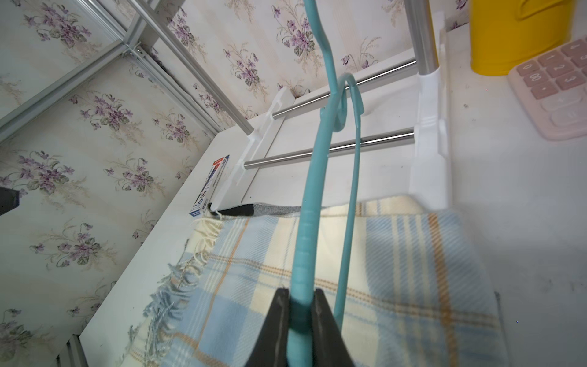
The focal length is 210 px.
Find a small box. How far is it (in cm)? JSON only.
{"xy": [208, 185], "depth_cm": 56.1}
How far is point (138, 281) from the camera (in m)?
0.508
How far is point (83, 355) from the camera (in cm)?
45.6
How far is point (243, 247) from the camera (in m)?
0.304
